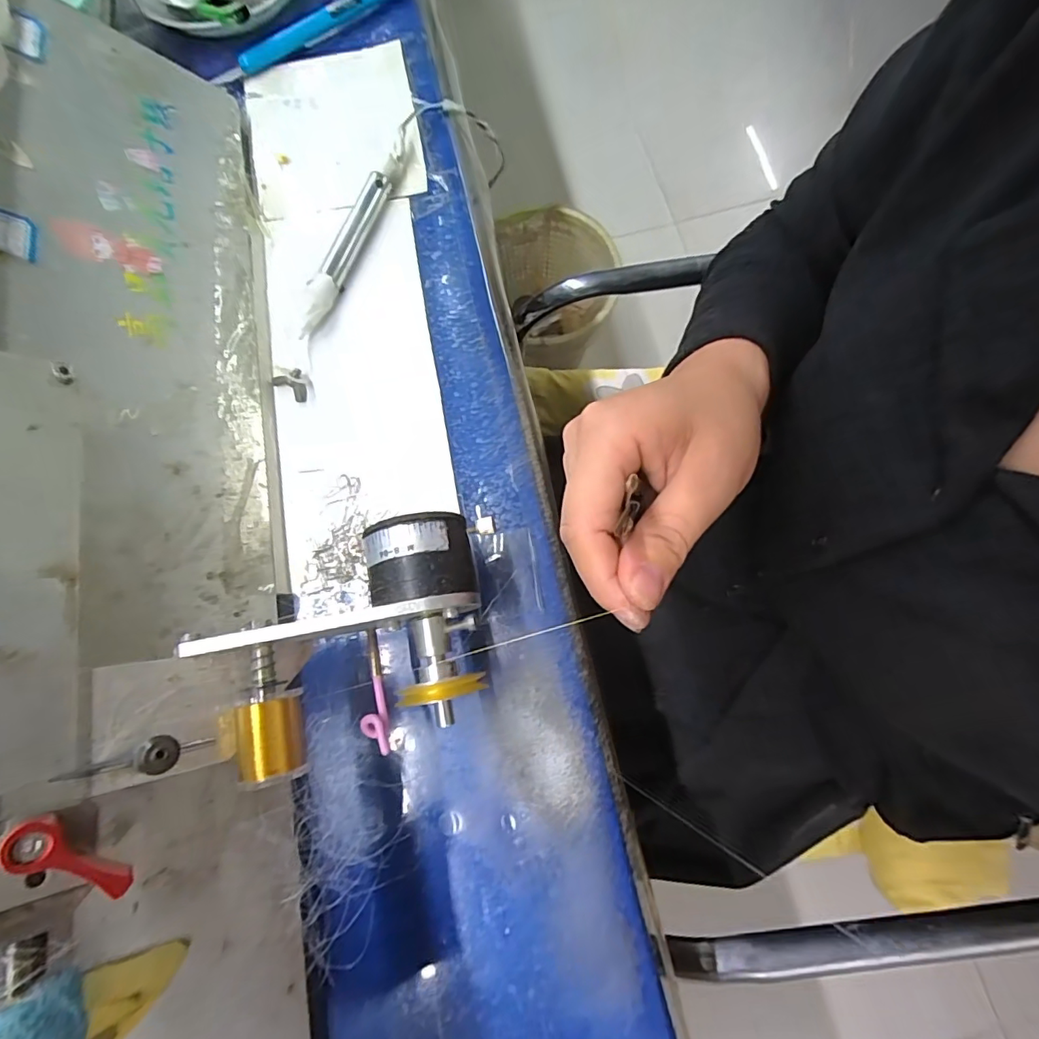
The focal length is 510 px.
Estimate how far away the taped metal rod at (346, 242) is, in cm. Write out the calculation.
Endpoints: (403, 144), (299, 339)
Actual size ≈ 13.6 cm
Size in pixels = √((403 − 299)² + (339 − 144)²) = 221 px
Depth = focal length × actual size ÷ size in pixels = 510 × 13.6 ÷ 221 = 31.4 cm
